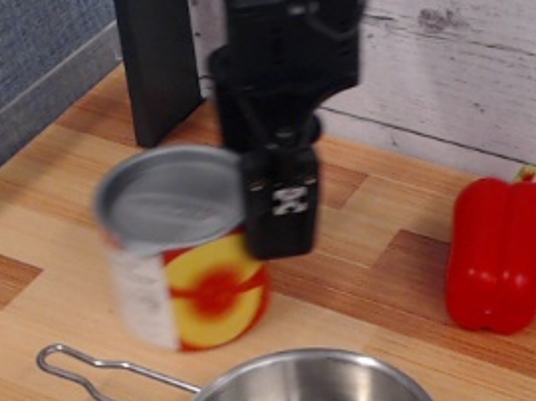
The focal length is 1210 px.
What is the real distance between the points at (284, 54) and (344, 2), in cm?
2.8
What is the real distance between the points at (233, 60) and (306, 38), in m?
0.029
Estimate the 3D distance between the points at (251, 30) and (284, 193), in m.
0.057
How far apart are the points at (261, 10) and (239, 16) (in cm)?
0.8
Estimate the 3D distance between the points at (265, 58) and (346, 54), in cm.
3.0
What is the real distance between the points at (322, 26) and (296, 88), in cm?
2.4
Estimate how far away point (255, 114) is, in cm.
42.5
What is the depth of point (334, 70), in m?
0.439
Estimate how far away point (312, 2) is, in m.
0.418
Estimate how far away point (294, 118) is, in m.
0.422
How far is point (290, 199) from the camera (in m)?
0.428
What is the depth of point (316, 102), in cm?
43.0
